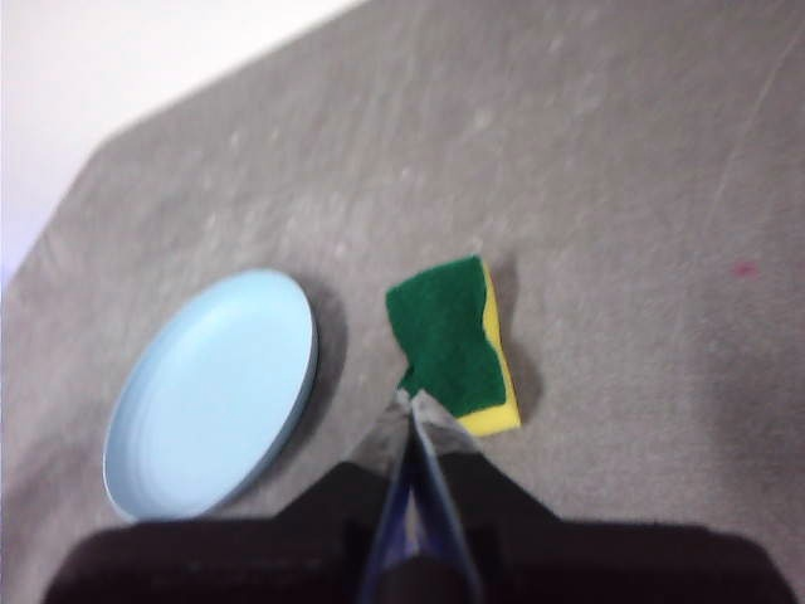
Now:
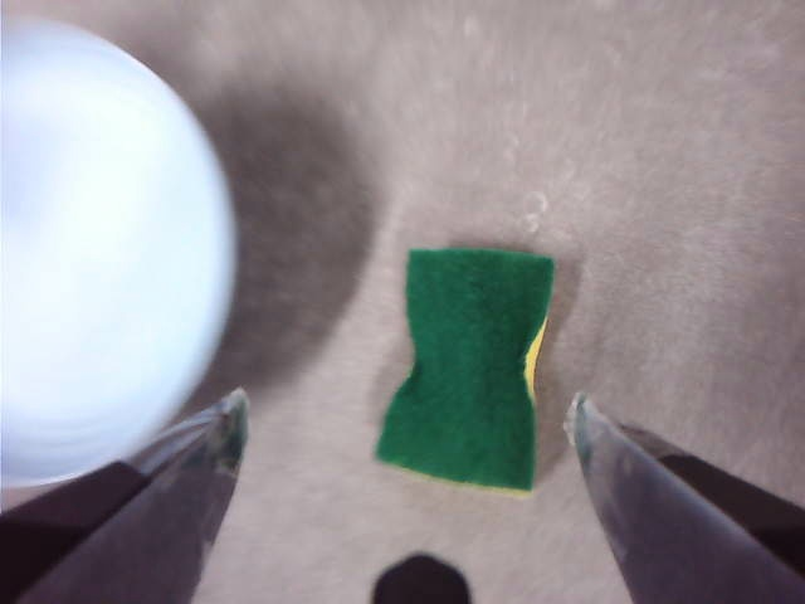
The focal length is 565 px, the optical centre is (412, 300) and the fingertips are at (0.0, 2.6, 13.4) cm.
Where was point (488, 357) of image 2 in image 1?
[451, 328]
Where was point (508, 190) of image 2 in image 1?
[453, 246]
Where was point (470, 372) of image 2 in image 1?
[441, 341]
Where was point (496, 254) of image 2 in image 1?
[440, 267]
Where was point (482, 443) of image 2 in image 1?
[460, 382]
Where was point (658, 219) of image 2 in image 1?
[556, 218]
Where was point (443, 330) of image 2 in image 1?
[416, 325]
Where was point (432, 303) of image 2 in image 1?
[404, 313]
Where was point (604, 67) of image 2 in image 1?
[493, 156]
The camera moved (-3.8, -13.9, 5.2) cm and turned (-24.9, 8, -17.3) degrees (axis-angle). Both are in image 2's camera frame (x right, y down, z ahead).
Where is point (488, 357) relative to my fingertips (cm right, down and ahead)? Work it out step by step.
Same point in image 1: (451, 328)
Lens distortion: small
With the camera's turn undone = (451, 328) rotated by (24.9, -8, 17.3) degrees = (400, 74)
Disparity in y = 74 - 357 = -283 px
Pixels from centre = 74 - 300 = -226 px
Depth = (focal length * move down - pixels from centre * move ahead) / disparity = (565 * (-13.9) - (-226) * 5.2) / (-283) = (-7853.5 - (-1175.2)) / (-283) = -6678.3 / (-283) = 23.6 cm
Right of the camera = (x - centre x) * depth / focal length = (488 - 412) * 23.6 / 565 = 3.2 cm
Down from the camera = (y - centre y) * depth / focal length = (357 - 300) * 23.6 / 565 = 2.4 cm
Offset = (right, down, depth) - fingertips = (3.2, 2.4, 23.6) - (0.0, 2.6, 13.4) = (3.2, -0.2, 10.2) cm
Would closing now pinch that exact spot? no
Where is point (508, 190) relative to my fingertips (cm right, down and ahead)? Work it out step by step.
Same point in image 1: (453, 246)
Lens distortion: small
With the camera's turn undone = (453, 246) rotated by (24.9, -8, 17.3) degrees = (431, -21)
Disparity in y = -21 - 190 = -211 px
Pixels from centre = -21 - 300 = -321 px
Depth = (focal length * move down - pixels from centre * move ahead) / disparity = (565 * (-13.9) - (-321) * 5.2) / (-211) = (-7853.5 - (-1669.2)) / (-211) = -6184.3 / (-211) = 29.3 cm
Right of the camera = (x - centre x) * depth / focal length = (508 - 412) * 29.3 / 565 = 5.0 cm
Down from the camera = (y - centre y) * depth / focal length = (190 - 300) * 29.3 / 565 = -5.7 cm
Offset = (right, down, depth) - fingertips = (5.0, -5.7, 29.3) - (0.0, 2.6, 13.4) = (5.0, -8.3, 15.9) cm
Would closing now pinch that exact spot? no
